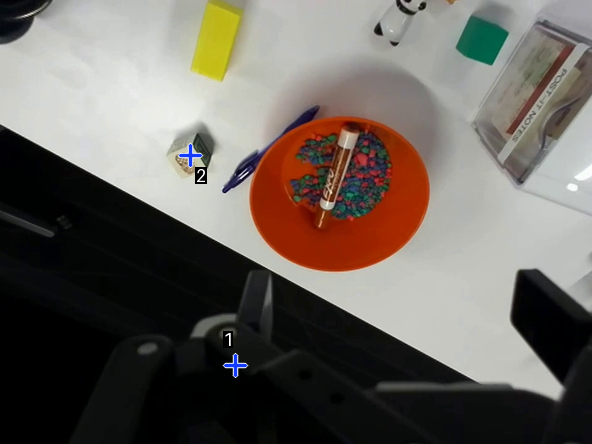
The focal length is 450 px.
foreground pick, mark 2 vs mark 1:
Mark 1
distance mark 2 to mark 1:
38 cm
